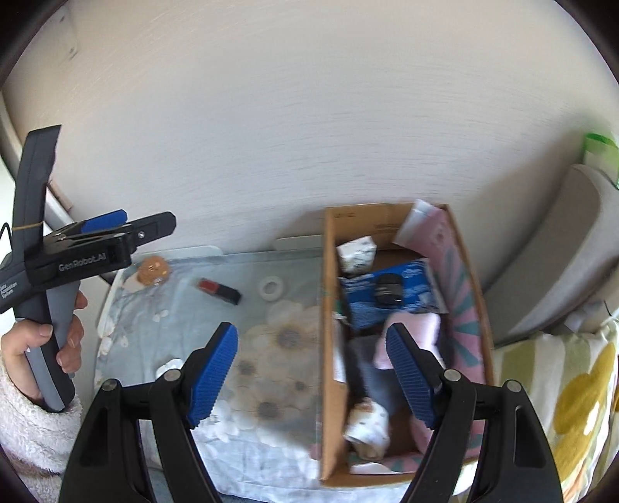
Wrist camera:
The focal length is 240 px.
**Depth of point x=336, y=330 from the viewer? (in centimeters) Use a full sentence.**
Point x=336, y=330 appears at a camera distance of 24 cm.

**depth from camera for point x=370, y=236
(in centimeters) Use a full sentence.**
The z-distance from the camera to point x=370, y=236 is 34 cm.

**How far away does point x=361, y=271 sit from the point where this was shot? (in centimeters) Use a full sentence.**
Point x=361, y=271 has a depth from the camera of 34 cm.

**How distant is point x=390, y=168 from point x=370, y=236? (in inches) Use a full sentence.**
The 3D distance between point x=370, y=236 and point x=390, y=168 comes to 4 in.

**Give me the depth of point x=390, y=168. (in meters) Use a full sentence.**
Measured from the camera, point x=390, y=168 is 0.27 m away.

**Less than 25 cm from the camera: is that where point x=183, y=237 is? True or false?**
false

